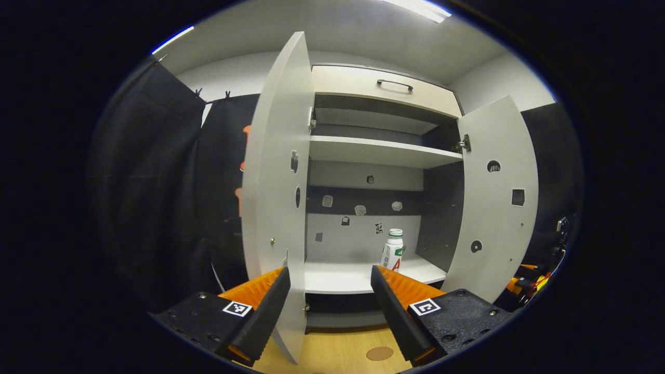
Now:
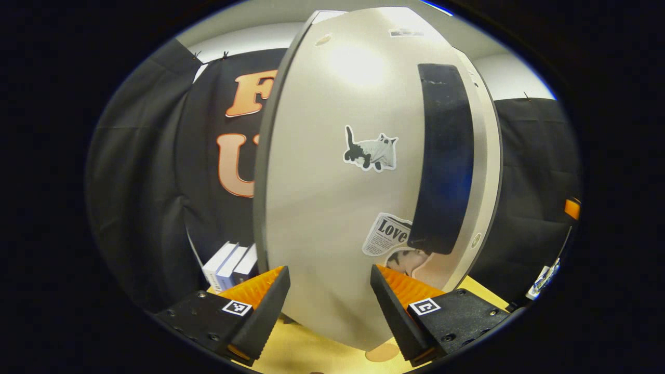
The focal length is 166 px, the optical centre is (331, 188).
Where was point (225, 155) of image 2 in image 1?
[244, 203]
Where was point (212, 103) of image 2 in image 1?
[224, 152]
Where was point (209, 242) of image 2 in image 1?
[232, 276]
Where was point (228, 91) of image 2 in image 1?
[238, 141]
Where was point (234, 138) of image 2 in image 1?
hidden
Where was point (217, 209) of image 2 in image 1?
[239, 248]
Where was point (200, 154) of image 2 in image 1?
[219, 200]
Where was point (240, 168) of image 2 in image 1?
hidden
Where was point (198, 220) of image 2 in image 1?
[221, 256]
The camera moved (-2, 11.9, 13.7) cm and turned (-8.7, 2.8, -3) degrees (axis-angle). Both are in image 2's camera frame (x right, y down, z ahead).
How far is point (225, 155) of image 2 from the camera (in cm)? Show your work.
In image 1: (244, 203)
Lens distortion: too large to triangulate
Depth by eye: about 62.9 cm
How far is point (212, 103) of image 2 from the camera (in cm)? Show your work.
In image 1: (224, 152)
Lens distortion: too large to triangulate
Depth by eye: about 59.2 cm
